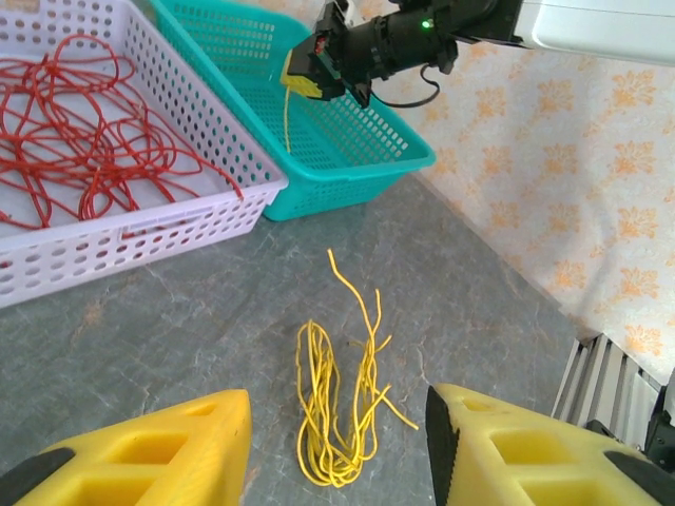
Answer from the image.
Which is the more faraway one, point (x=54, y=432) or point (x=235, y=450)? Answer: point (x=54, y=432)
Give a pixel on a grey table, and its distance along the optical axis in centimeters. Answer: (x=159, y=328), 33 cm
